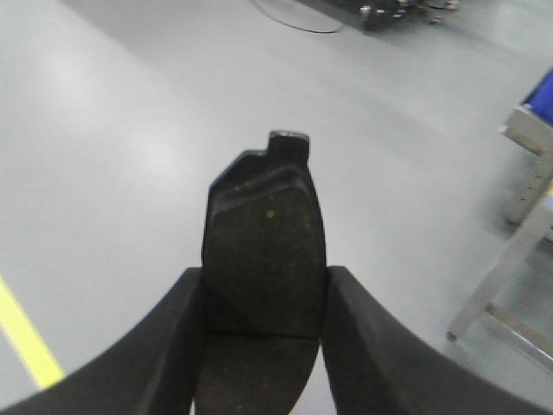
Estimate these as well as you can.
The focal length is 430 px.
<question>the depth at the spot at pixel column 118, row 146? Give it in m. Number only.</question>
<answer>1.58</answer>
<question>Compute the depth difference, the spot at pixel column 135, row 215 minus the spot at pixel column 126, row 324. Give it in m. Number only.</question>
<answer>0.24</answer>
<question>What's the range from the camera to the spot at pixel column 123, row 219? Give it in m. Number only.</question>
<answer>1.34</answer>
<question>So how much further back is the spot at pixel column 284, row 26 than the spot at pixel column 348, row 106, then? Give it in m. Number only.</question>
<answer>0.46</answer>
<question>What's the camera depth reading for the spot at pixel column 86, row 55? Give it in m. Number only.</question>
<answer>1.99</answer>
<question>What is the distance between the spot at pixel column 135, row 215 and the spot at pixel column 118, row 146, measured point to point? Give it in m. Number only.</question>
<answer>0.35</answer>
